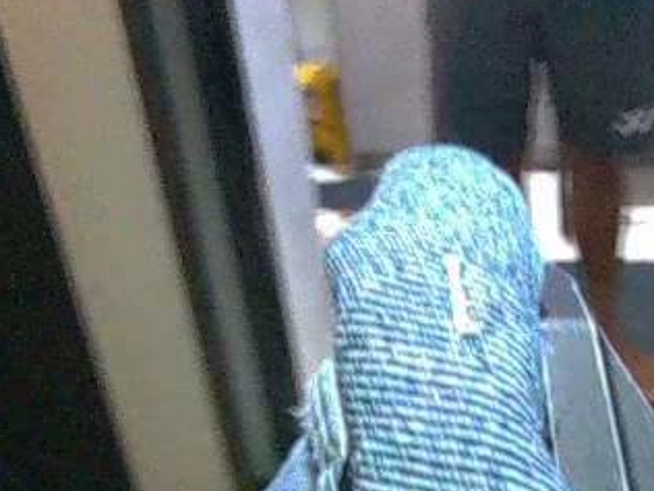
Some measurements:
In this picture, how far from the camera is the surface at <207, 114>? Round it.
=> 100 centimetres
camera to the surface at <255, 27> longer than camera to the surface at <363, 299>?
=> yes
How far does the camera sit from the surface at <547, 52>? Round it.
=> 118 centimetres
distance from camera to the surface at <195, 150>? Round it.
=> 98 centimetres
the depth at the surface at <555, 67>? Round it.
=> 119 centimetres
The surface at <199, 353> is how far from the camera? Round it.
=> 101 centimetres
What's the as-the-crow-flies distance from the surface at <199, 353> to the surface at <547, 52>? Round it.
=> 64 centimetres
